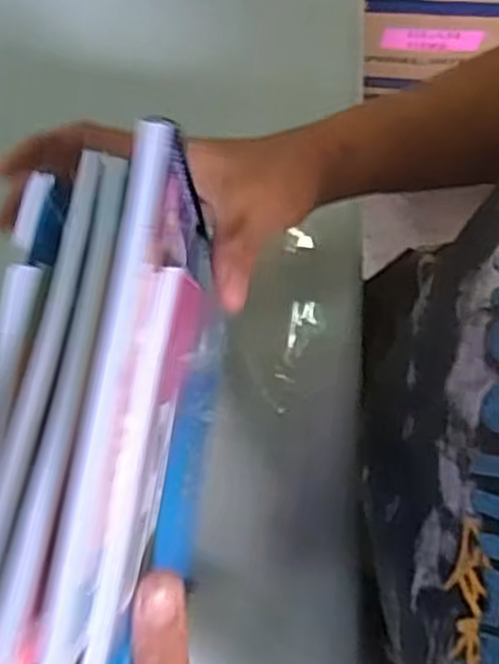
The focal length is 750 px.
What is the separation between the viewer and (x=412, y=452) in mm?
318

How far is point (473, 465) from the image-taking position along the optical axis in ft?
0.846

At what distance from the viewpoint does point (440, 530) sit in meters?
0.278

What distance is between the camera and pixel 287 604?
458 mm

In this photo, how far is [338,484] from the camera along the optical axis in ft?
1.569

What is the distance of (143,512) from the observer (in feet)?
0.828

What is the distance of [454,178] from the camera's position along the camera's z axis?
1.235 ft

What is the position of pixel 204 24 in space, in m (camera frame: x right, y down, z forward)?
(-0.033, -0.229, 0.524)

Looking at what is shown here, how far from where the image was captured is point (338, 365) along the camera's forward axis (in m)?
0.488

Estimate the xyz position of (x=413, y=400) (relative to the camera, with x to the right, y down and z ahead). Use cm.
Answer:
(6.6, 2.5, 32.7)

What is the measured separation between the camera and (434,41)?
3.396 ft

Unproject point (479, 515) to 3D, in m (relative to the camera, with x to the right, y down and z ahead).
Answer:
(0.069, 0.054, 0.254)
